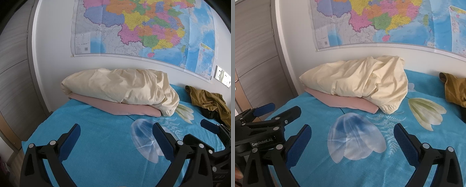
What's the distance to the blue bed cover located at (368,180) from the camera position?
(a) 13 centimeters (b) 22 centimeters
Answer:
(a) 13 centimeters
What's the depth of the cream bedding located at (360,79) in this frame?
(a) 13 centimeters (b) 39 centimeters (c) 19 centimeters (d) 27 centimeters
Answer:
(d) 27 centimeters
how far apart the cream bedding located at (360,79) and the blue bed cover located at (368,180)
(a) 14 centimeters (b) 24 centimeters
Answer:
(b) 24 centimeters
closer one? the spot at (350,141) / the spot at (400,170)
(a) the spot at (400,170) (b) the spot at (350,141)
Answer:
(a) the spot at (400,170)
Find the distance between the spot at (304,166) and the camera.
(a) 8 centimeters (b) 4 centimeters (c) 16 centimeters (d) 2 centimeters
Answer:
(c) 16 centimeters
